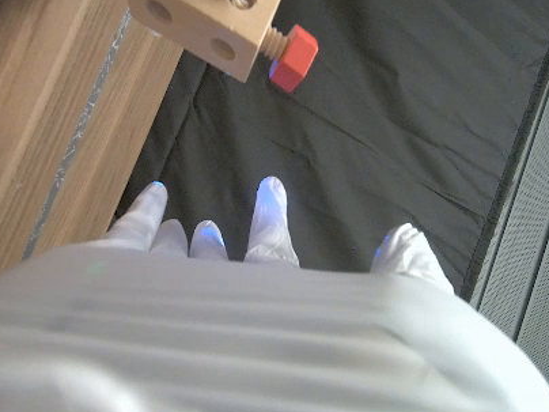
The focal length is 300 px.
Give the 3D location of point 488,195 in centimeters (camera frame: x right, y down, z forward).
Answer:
(51.5, -2.2, 79.3)

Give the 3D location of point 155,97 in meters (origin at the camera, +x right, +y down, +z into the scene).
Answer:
(-0.217, -0.181, 0.535)

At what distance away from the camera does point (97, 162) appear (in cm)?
39.2

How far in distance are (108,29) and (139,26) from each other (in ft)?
0.253

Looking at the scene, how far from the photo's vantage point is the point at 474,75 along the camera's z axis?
0.794 m

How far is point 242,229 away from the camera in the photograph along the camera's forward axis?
61.8cm

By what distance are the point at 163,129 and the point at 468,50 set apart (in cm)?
74.0

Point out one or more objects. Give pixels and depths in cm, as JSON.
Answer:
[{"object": "wooden block", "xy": [205, 12], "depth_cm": 12.0}, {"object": "red-headed screw", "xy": [288, 57], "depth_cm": 14.0}]

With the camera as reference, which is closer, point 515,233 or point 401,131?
point 401,131

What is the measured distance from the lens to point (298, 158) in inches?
25.95

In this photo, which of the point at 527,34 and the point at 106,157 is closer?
the point at 106,157

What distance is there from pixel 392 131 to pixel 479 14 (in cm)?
36.2

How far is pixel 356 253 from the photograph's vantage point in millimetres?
686

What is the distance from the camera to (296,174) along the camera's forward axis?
2.154 feet

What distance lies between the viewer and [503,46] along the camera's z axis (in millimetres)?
821

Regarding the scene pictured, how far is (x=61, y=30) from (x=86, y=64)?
5.3 centimetres

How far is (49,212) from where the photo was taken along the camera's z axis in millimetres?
317

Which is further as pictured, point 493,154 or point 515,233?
point 515,233
